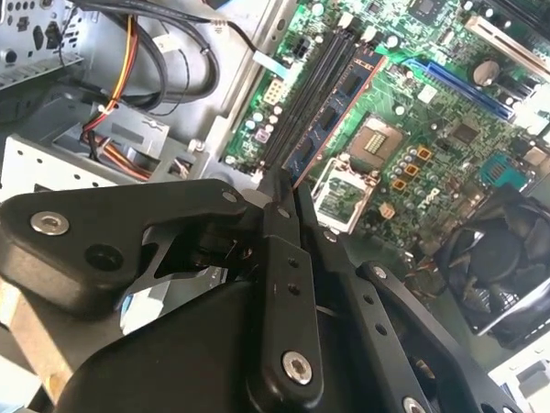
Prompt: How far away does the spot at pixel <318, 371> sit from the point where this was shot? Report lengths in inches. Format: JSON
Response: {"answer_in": 2.5}

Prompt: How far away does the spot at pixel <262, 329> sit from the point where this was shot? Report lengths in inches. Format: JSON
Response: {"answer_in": 2.7}

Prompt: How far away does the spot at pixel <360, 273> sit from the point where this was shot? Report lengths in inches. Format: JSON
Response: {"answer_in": 4.5}

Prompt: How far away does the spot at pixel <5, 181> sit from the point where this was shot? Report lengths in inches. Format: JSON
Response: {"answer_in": 7.9}

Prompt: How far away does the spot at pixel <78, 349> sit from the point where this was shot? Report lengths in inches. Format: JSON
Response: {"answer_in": 2.4}

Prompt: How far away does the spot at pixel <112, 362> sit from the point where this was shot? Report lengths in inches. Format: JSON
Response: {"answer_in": 2.2}

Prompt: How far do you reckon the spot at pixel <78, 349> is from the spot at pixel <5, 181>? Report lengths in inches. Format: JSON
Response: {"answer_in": 7.3}

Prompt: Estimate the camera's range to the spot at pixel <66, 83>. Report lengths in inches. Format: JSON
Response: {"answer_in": 10.8}

